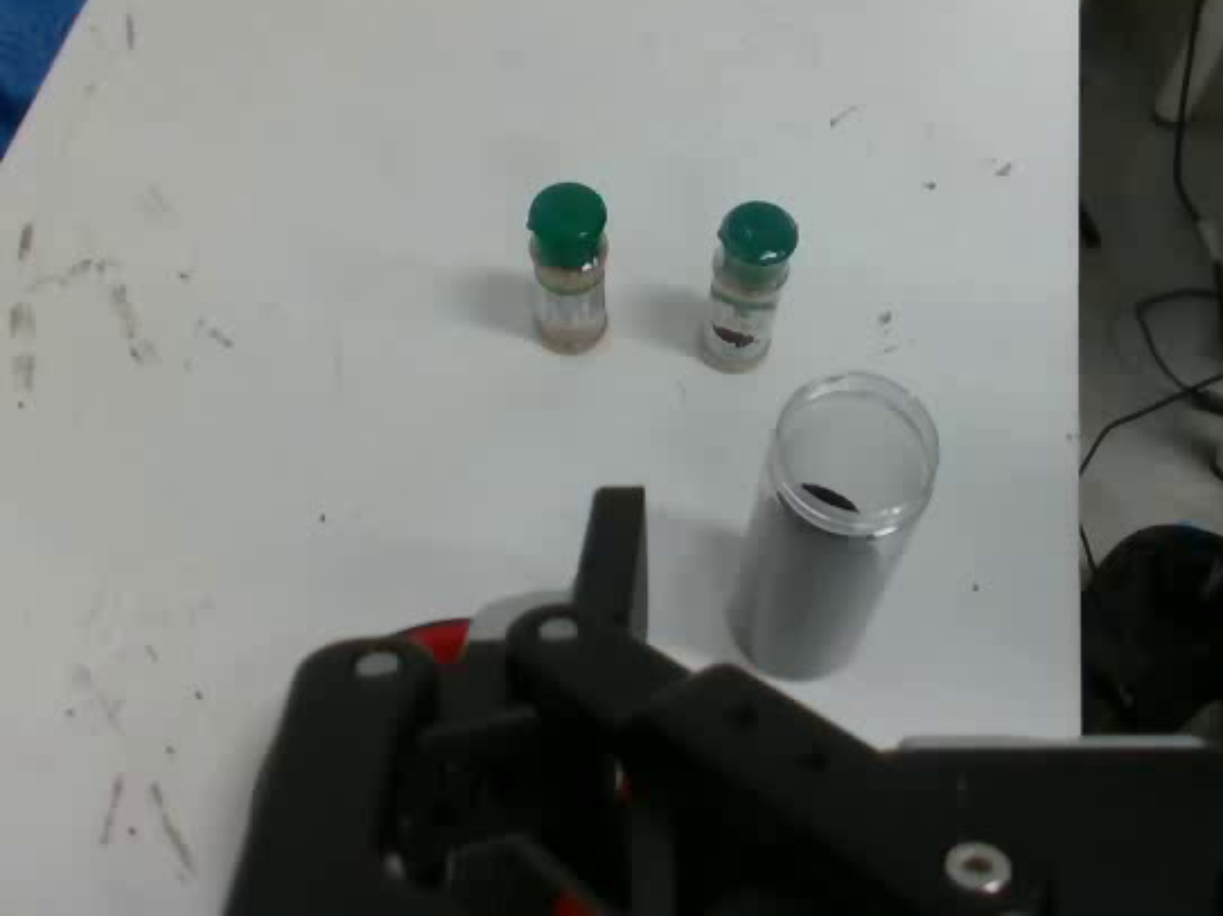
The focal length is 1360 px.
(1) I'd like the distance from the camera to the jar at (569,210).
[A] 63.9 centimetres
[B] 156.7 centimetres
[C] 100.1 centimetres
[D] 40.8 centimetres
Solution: A
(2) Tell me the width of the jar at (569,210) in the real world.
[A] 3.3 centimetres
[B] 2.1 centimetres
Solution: A
